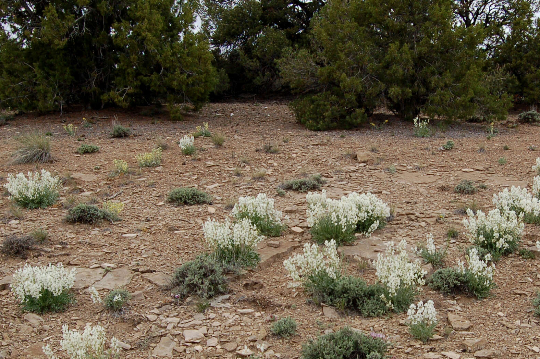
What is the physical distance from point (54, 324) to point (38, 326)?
0.39ft

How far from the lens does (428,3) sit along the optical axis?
13.8 metres

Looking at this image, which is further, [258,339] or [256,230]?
[256,230]

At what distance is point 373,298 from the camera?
4725 millimetres

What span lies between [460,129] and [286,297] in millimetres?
10247

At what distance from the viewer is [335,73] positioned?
1383 centimetres

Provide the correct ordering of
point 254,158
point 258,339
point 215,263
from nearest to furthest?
point 258,339
point 215,263
point 254,158

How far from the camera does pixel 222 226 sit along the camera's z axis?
5.98 meters

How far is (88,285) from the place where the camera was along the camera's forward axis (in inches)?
217

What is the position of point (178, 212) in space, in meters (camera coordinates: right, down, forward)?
(-1.23, 0.47, 7.62)

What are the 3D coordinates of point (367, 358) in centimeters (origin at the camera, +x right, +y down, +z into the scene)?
(71, 130, 373)

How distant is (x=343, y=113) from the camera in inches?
552

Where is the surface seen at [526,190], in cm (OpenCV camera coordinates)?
(359, 15, 704)

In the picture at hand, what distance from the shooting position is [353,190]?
8.39m

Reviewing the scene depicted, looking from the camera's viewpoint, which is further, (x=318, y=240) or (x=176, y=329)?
(x=318, y=240)

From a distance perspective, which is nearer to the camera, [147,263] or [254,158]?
[147,263]

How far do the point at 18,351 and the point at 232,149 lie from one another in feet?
24.3

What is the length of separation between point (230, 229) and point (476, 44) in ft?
35.1

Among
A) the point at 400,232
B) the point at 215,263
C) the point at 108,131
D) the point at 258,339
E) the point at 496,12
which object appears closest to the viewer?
the point at 258,339

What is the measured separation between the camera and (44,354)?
14.7 feet

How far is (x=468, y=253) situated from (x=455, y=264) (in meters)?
0.27

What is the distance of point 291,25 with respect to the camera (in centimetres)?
2154

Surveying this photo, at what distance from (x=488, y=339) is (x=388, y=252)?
1.33 metres
